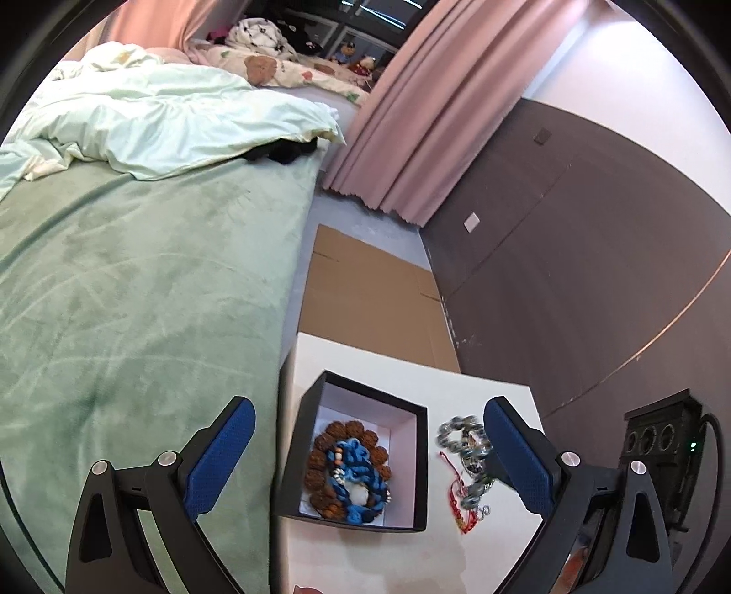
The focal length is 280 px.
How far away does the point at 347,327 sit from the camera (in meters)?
0.99

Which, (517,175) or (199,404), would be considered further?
(517,175)

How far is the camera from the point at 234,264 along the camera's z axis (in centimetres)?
31.8

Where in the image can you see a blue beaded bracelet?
(354,475)

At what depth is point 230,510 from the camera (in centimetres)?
16.0

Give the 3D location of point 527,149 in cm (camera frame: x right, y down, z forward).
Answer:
(79.6, -83.9, 105.3)

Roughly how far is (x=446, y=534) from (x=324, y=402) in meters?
0.20

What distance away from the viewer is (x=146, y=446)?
0.503 feet

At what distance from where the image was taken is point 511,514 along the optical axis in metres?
0.28

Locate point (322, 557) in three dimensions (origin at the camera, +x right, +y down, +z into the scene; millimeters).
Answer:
(-37, 197, 167)

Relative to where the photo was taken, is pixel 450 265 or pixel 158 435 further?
pixel 450 265

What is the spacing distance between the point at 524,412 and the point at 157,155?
2.623ft

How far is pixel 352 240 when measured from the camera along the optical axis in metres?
1.37

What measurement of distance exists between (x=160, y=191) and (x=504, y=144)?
5.253 ft

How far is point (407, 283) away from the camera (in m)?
1.36

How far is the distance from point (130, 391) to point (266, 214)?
341mm

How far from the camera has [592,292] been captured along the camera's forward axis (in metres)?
0.68

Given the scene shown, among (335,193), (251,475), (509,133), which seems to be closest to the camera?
(251,475)
